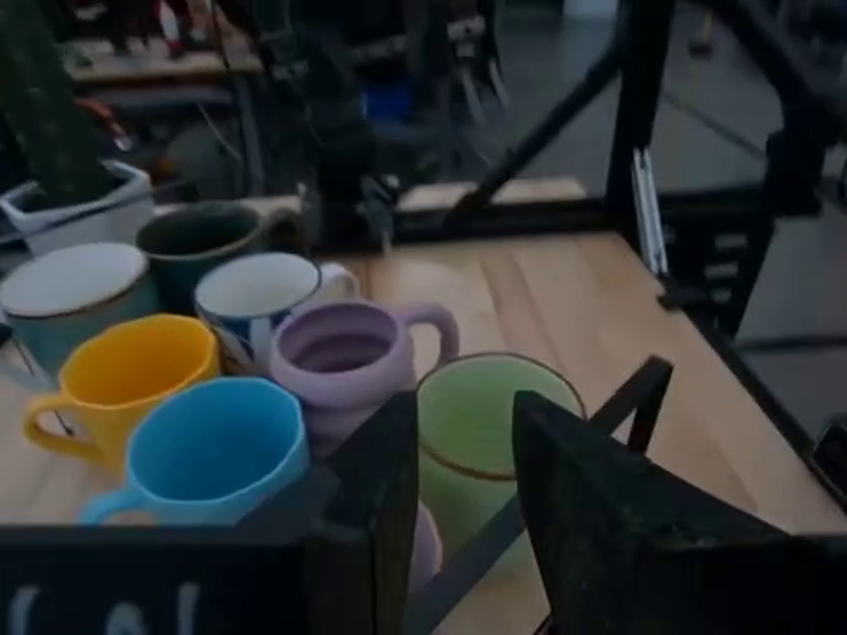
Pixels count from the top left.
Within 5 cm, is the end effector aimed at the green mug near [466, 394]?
no
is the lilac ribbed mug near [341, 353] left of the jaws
yes
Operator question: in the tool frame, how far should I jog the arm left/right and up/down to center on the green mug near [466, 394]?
right 1.3 cm and down 8.6 cm
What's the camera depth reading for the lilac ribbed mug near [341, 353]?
38.0 cm
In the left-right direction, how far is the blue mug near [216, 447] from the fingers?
left 13.3 cm
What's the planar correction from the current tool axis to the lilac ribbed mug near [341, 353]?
left 6.5 cm and down 9.3 cm
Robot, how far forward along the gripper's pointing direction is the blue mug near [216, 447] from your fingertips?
19.6 cm
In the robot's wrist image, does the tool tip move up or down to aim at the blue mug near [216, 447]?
down
